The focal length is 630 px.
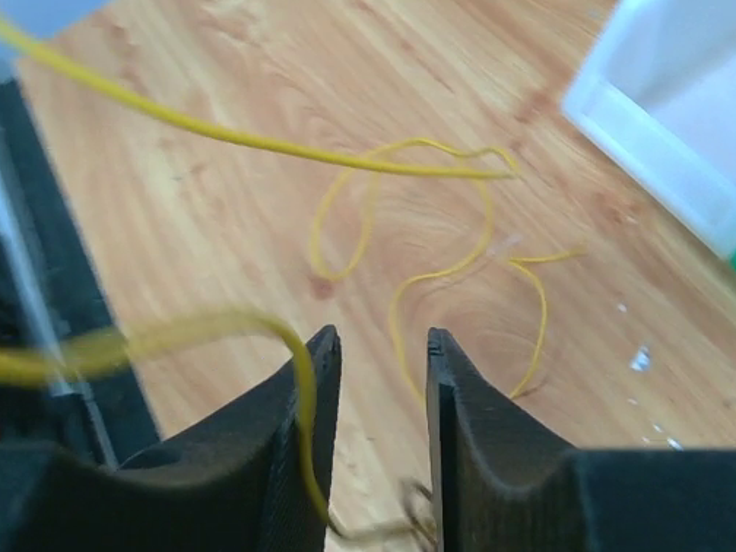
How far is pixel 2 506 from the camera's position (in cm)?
3.3

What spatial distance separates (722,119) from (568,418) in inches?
7.58

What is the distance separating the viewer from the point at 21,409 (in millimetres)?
367

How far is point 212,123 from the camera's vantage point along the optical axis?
0.437 metres

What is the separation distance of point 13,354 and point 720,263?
39.8 centimetres

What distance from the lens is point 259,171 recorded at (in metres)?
0.410

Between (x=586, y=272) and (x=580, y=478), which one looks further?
(x=586, y=272)

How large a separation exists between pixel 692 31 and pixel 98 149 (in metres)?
0.394

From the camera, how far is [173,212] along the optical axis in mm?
413

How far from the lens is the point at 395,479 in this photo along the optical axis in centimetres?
30.5

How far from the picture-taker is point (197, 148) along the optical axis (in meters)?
0.432

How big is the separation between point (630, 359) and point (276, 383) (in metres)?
0.239

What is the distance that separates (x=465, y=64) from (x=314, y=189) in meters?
0.128

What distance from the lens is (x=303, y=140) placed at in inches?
16.15

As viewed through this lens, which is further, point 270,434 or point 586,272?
point 586,272

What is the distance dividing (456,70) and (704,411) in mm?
252

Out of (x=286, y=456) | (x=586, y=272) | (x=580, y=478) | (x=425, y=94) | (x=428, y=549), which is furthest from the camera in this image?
(x=425, y=94)

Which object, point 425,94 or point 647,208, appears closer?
point 647,208

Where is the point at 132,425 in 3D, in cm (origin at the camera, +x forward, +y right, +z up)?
(36.4, -13.2, -8.4)

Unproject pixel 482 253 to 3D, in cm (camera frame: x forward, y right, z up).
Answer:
(34.3, 6.4, 1.3)

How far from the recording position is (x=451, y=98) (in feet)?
1.294

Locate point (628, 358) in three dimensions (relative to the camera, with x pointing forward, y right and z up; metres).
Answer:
(0.299, 0.128, -0.040)

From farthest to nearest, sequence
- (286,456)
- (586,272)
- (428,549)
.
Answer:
(586,272) > (428,549) > (286,456)
